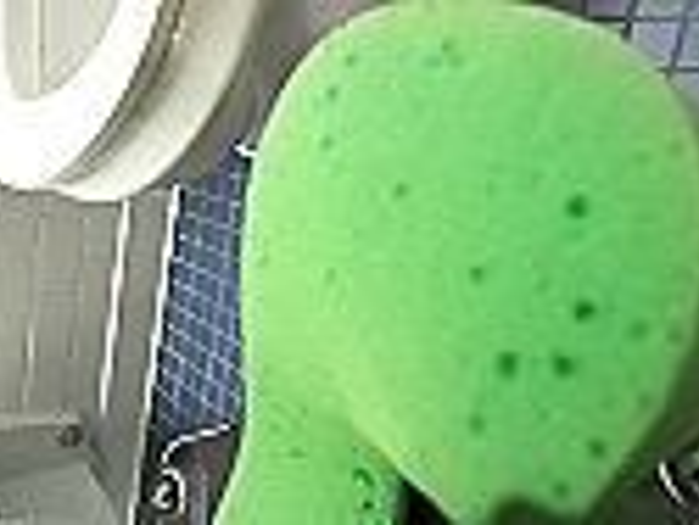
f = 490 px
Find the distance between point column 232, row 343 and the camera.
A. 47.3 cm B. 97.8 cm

B.

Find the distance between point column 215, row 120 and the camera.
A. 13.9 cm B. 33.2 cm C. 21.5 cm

B.

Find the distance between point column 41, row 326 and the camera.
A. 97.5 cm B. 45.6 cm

A.

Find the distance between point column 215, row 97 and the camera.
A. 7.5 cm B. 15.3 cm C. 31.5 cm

C.

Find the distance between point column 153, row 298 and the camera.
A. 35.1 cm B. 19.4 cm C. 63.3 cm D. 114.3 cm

D.

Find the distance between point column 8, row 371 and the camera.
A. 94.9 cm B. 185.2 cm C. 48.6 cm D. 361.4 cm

A.

